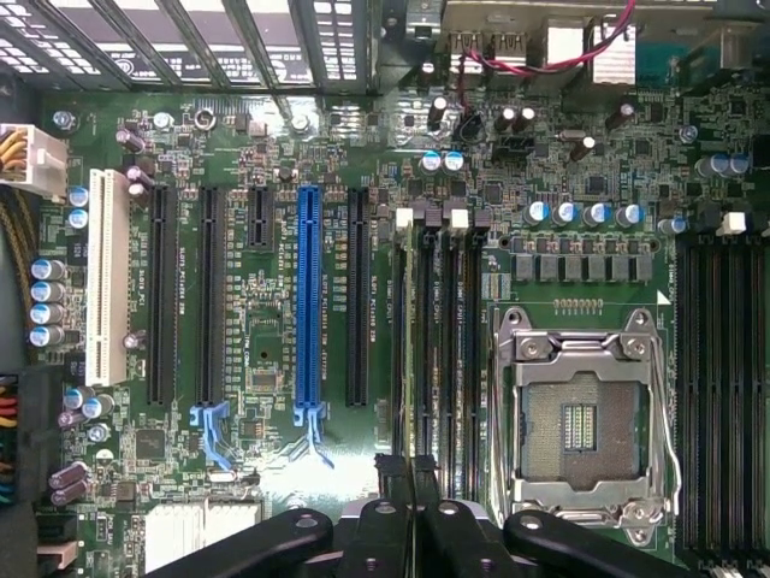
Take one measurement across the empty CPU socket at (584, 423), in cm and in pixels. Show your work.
Actual span ≈ 8.1 cm
Edges: (584, 329), (584, 519)
Apparent span = 519 - 329 = 190 px
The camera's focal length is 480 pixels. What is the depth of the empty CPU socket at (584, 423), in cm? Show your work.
Distance = focal length * actual span / apparent span = 480 * 8.1 / 190 = 20.5 cm
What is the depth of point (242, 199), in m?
0.20
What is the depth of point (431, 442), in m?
0.20
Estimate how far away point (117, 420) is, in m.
0.20
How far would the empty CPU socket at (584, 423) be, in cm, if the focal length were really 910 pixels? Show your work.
Distance = focal length * actual span / apparent span = 910 * 8.1 / 190 = 38.8 cm
